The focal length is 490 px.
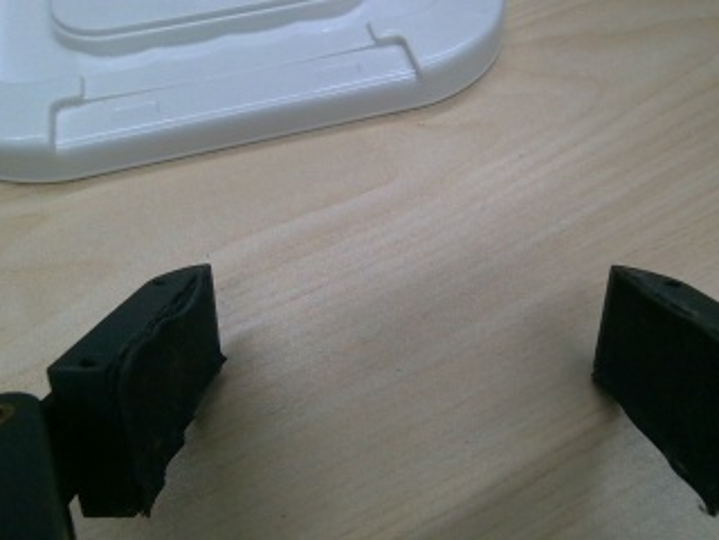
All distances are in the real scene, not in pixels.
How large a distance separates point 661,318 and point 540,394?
0.033 meters

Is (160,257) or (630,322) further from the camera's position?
(160,257)

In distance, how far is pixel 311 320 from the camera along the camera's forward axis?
0.357 feet

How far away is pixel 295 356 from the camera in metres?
0.105

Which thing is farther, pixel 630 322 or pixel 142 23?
pixel 142 23

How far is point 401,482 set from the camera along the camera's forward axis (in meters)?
0.093

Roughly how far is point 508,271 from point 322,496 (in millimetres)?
63

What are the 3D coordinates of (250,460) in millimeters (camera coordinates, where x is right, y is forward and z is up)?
(-21, 95, -37)

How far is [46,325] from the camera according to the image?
0.109 m

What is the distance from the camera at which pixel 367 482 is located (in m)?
0.093

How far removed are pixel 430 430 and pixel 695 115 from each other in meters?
0.118

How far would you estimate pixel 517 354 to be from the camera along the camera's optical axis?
10.4 centimetres

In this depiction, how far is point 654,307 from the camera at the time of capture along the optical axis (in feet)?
0.248

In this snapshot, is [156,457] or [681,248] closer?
[156,457]

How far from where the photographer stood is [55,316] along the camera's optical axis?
110 mm

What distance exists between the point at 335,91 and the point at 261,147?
0.081 feet

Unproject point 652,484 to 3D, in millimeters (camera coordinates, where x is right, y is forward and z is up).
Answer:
(56, 91, -41)
